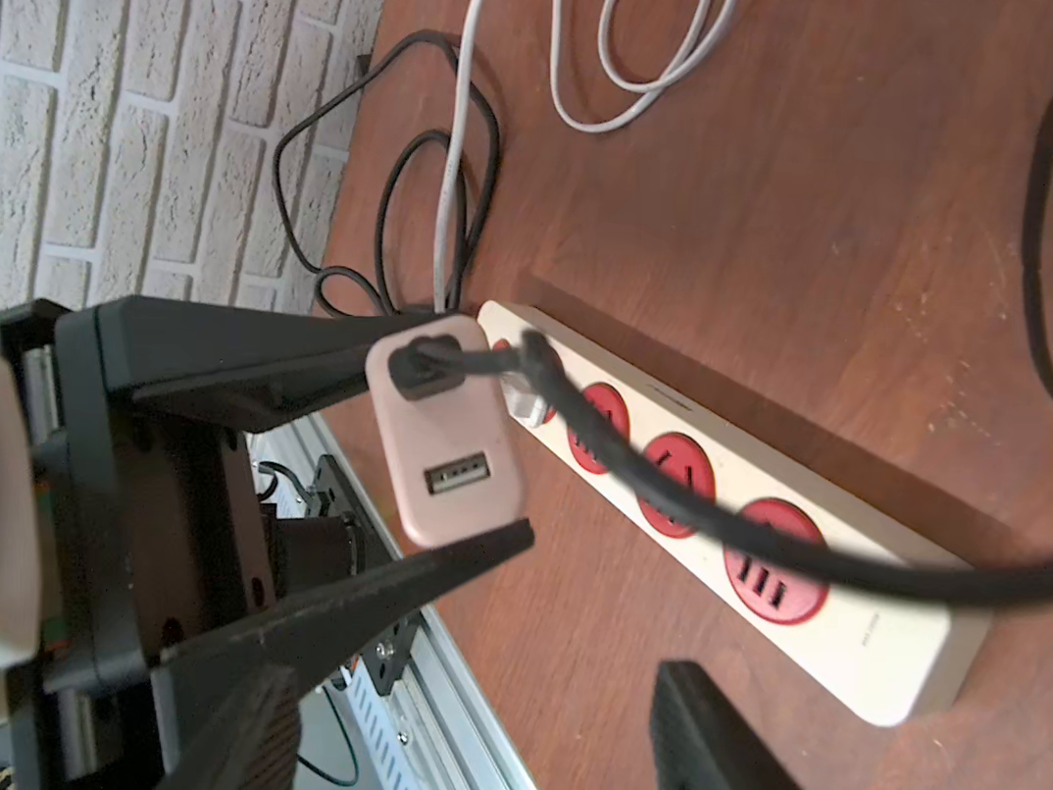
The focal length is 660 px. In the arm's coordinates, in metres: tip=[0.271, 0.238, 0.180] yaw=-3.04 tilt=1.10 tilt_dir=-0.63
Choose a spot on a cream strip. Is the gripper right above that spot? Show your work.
Cream strip: pixel (880, 649)
Going straight down, the gripper lands at: (940, 591)
Gap right in the picture ≈ -0.016 m
Gap up in the picture ≈ -0.017 m
Picture right, in the arm's axes = (cos(yaw), sin(yaw)) = (cos(-3.04), sin(-3.04)) = (-0.995, -0.101)
Picture up, in the arm's axes = (-sin(yaw), cos(yaw)) = (0.101, -0.995)
Move = gap right × picture right + gap up × picture up = -0.016 × (-0.995, -0.101) + (-0.017) × (0.101, -0.995) = (0.014, 0.019) m
Goal = tip + move = (0.271, 0.238) + (0.014, 0.019) = (0.285, 0.257) m
Length of the move = √(0.014² + 0.019²) = 0.024 m
Lined up (within 0.02 m)? 0.024 ≥ 0.02, so no
